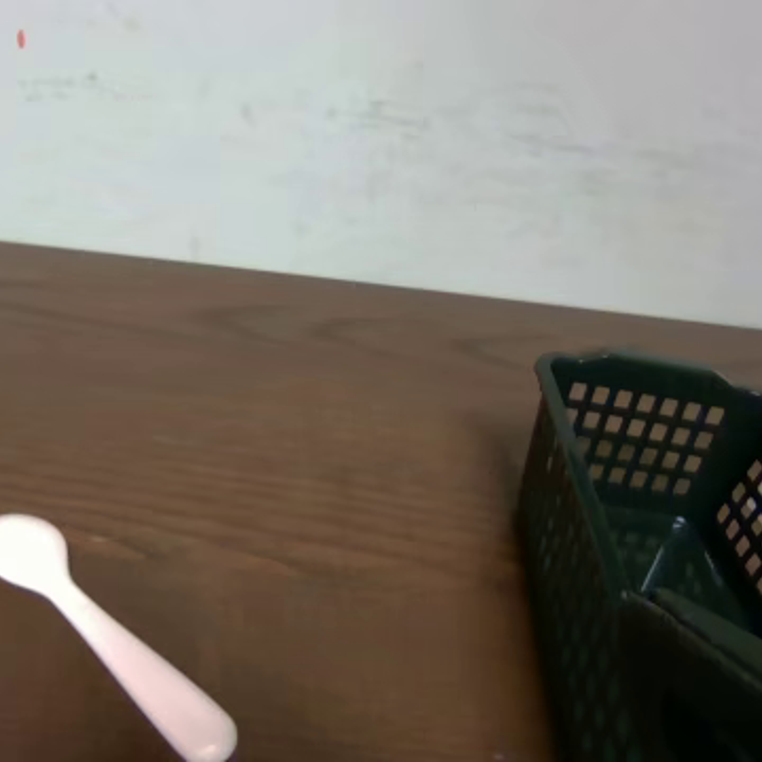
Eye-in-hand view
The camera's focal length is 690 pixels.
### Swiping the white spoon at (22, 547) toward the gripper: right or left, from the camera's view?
right

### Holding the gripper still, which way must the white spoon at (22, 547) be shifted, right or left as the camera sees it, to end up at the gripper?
right

